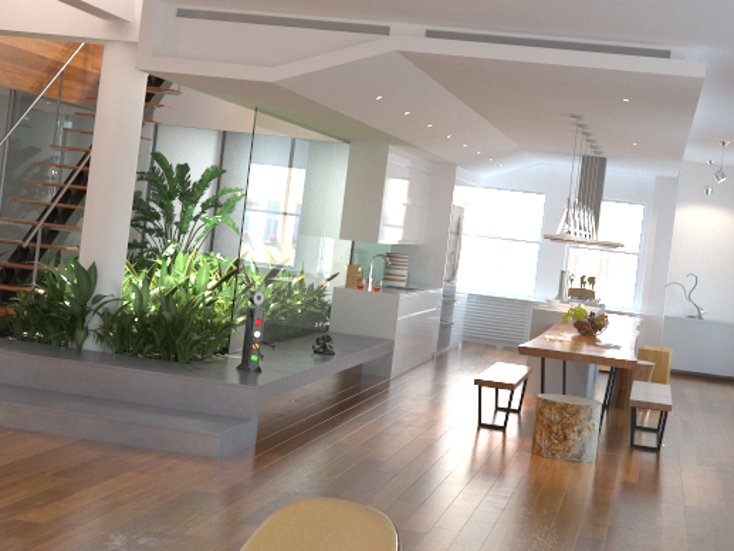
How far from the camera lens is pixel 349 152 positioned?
12.4 meters

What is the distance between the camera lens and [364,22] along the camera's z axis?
298 inches

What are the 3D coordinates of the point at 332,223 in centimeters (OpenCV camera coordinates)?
(-33, -50, 1221)

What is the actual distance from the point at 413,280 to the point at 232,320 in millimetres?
5697

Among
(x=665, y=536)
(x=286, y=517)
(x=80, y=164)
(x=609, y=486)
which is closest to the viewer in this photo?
(x=286, y=517)

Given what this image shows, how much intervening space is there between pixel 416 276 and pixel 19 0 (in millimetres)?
6789

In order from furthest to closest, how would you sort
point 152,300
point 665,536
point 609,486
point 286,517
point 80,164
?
point 80,164
point 152,300
point 609,486
point 665,536
point 286,517

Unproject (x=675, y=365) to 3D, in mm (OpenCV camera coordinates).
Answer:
(3885, 1136, 15770)

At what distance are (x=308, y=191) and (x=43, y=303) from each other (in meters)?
2.84

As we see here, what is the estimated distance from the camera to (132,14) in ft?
29.3

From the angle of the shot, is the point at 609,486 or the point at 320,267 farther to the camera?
the point at 320,267

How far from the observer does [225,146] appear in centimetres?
1342

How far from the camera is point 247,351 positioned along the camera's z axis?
348 inches

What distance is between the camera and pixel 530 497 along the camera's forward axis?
741 centimetres

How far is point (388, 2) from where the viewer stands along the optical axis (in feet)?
22.4

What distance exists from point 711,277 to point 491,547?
1069 cm

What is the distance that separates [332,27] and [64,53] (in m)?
4.56

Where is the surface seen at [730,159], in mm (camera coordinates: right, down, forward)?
(4328, -1375, 14747)

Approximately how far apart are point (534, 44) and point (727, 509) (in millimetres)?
3066

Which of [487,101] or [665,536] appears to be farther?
[487,101]

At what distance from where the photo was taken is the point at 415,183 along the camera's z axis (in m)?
13.9

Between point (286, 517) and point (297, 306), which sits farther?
point (297, 306)

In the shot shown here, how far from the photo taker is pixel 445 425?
977 cm
